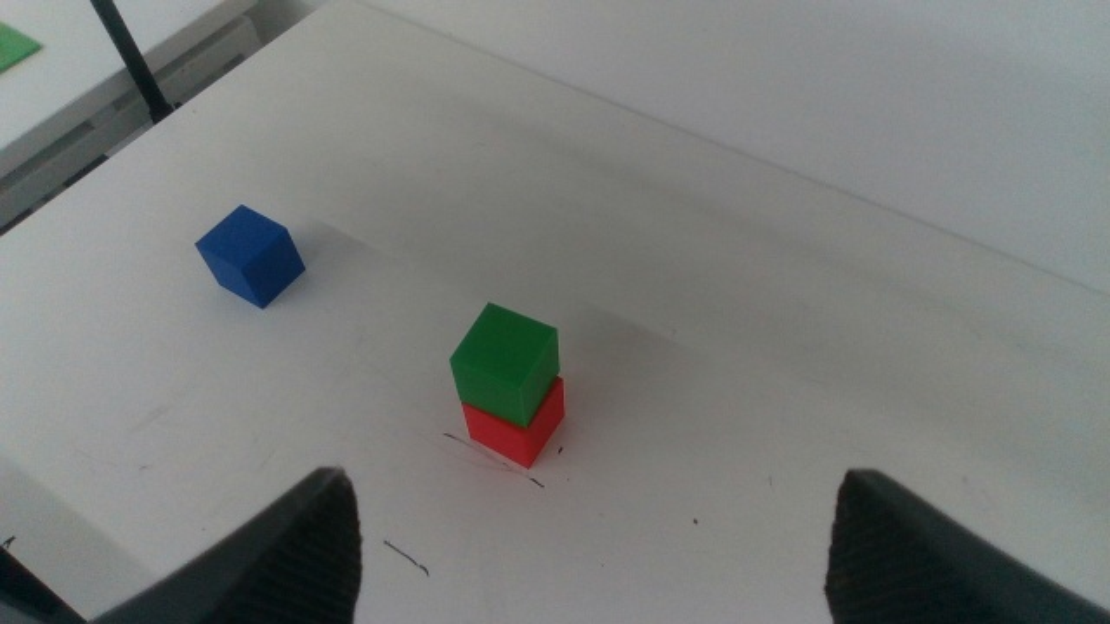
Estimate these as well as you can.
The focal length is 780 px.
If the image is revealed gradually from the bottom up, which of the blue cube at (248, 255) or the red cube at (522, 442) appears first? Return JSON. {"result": "the red cube"}
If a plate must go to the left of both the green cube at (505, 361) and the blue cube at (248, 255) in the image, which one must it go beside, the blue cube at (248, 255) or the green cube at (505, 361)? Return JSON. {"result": "the blue cube"}
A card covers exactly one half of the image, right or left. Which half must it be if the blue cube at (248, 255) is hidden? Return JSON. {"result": "left"}
